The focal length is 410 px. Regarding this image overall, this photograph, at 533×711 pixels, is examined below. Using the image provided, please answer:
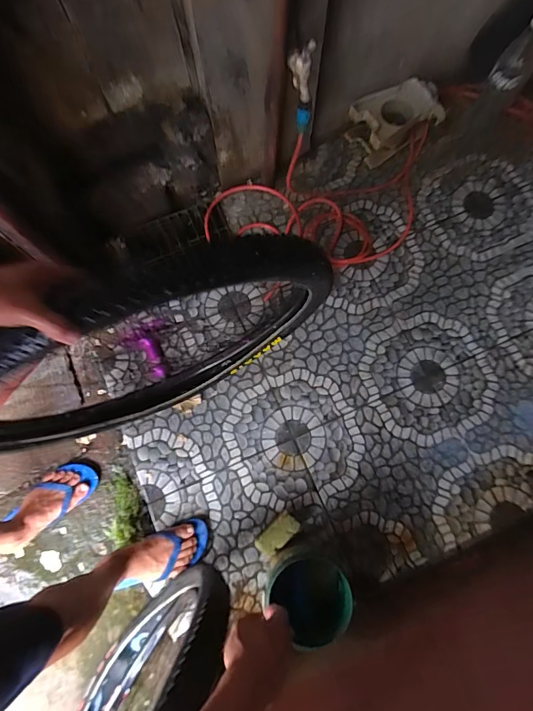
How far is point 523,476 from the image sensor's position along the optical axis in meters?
1.035

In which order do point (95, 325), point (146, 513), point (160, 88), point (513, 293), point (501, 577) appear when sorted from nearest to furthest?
point (95, 325) → point (501, 577) → point (160, 88) → point (146, 513) → point (513, 293)

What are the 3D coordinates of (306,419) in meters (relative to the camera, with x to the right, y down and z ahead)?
(0.105, 0.169, 1.083)

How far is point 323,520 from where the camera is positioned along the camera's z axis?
3.324ft

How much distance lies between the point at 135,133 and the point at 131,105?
0.277 ft

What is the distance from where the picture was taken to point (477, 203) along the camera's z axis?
47.96 inches

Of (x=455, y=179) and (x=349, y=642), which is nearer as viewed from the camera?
(x=349, y=642)

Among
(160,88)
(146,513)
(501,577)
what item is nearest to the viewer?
(501,577)

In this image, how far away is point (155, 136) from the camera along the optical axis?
3.330 feet

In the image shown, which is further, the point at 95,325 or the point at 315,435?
the point at 315,435

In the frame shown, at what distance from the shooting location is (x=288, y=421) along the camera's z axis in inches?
42.54

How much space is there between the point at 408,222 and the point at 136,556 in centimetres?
113.5

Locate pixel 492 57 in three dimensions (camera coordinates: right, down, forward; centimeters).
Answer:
(64.4, -85.0, 116.9)

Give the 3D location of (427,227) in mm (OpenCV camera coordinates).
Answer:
(471, -374, 1205)

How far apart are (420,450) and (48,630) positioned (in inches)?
33.88

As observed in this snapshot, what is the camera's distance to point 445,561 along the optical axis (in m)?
0.996

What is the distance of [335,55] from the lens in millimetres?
1141

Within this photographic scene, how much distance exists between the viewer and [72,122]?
0.952m

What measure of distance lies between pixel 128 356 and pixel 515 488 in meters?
1.045

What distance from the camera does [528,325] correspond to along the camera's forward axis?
1129 millimetres

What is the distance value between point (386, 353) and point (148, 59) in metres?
0.881

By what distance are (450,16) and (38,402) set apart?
1470 mm

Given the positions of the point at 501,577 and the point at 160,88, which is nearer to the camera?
the point at 501,577
